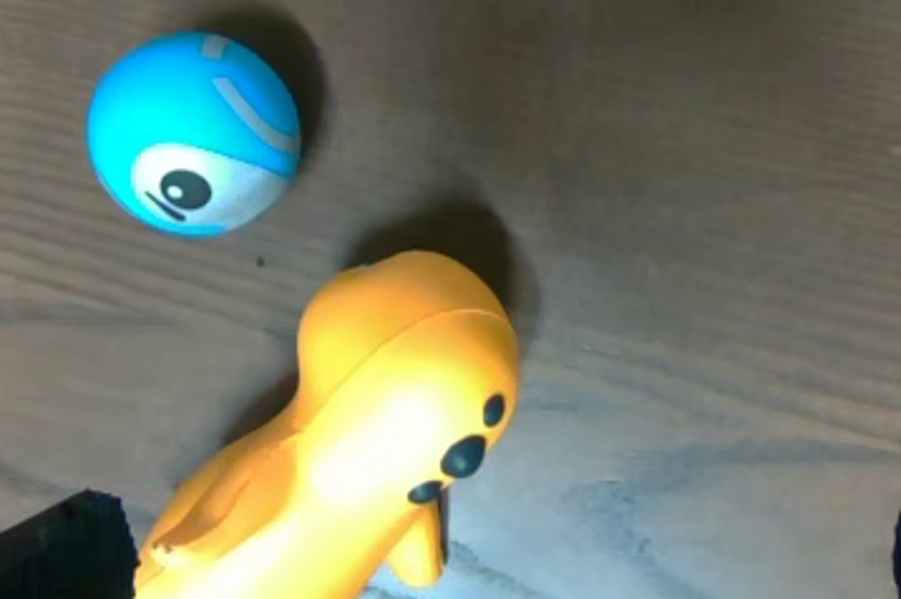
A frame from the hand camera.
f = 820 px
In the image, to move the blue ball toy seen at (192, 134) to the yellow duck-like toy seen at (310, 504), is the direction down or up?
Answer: Down.
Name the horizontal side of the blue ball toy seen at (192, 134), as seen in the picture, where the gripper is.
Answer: Right.
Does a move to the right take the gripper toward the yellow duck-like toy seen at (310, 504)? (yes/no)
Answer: No.
